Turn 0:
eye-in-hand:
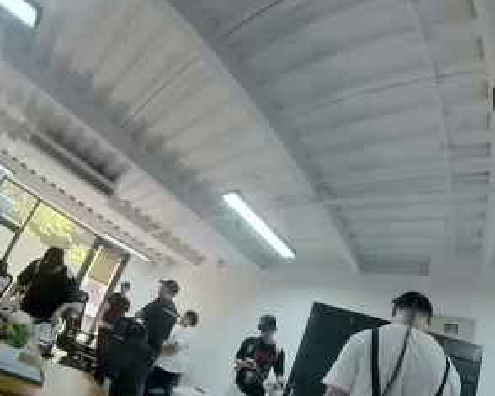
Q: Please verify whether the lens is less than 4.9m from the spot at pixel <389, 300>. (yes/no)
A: yes
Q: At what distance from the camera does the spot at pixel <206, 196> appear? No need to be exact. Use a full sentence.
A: The camera is separated from the spot at pixel <206, 196> by 3.5m.
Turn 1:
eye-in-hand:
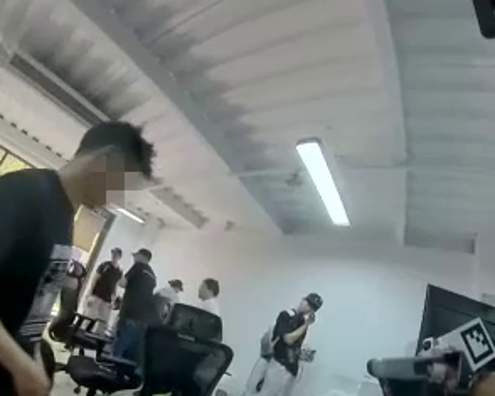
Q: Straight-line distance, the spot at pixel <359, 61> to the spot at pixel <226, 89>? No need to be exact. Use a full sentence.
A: A string stretched from the spot at pixel <359, 61> to the spot at pixel <226, 89> would measure 1.1m.
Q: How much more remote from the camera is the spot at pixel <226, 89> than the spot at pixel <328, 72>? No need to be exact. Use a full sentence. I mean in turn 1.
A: Seen from the camera, the spot at pixel <226, 89> lies further off than the spot at pixel <328, 72> by about 0.5m.
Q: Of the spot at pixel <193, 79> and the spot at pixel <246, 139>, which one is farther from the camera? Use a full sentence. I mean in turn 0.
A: Between the spot at pixel <246, 139> and the spot at pixel <193, 79>, the one lying at greater depth is the spot at pixel <246, 139>.
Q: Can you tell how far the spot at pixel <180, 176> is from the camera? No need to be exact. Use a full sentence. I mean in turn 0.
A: The range from the camera to the spot at pixel <180, 176> is 3.3m.
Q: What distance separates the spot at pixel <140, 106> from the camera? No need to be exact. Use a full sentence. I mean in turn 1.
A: Measured from the camera, the spot at pixel <140, 106> is 2.7m away.
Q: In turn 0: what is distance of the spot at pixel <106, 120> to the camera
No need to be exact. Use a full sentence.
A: Measured from the camera, the spot at pixel <106, 120> is 2.8m away.
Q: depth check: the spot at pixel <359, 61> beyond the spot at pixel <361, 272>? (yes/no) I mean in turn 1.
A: no
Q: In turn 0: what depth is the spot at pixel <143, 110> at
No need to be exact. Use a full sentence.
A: The depth of the spot at pixel <143, 110> is 2.5m.
